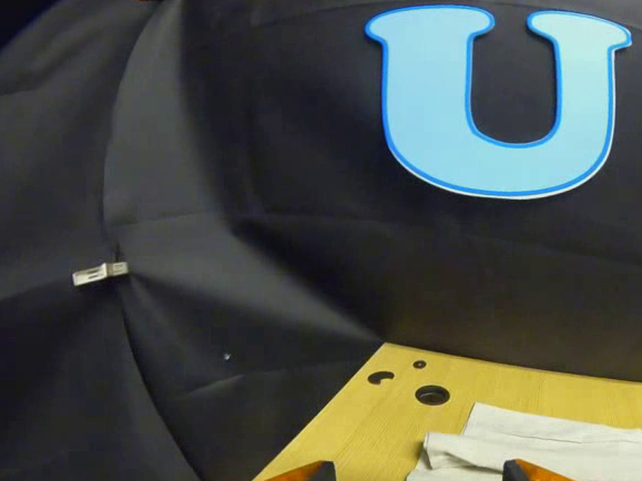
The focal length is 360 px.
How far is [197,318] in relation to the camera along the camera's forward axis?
645mm

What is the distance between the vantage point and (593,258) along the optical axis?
1.178 ft

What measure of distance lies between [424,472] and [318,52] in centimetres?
66.0

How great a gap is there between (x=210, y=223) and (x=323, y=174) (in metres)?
0.250

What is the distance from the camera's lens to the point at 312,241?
597 mm

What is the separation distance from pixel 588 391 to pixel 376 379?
370mm

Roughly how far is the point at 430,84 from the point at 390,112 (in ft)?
0.222

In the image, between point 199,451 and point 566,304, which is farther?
point 199,451

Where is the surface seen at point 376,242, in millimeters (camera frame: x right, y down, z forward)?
(83, 2, 535)

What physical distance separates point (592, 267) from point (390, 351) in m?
0.413

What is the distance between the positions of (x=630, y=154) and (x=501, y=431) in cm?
45.3

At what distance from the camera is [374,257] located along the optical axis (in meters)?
0.549

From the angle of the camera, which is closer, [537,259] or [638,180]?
[638,180]

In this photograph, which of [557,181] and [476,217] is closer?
[557,181]

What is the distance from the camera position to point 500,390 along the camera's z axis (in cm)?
46.1

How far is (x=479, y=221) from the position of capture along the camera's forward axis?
0.434 m

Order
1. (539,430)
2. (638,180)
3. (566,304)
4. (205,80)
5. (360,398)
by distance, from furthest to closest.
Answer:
(205,80), (360,398), (566,304), (539,430), (638,180)

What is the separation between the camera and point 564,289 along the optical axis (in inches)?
15.69

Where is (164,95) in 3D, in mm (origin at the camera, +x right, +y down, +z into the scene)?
(-329, -334, 604)

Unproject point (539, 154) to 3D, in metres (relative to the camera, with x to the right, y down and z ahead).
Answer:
(0.247, -0.130, 0.356)

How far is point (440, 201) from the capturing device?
1.489 ft

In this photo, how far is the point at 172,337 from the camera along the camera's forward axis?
62.4 cm

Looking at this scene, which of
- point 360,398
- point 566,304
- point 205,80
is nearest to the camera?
point 566,304
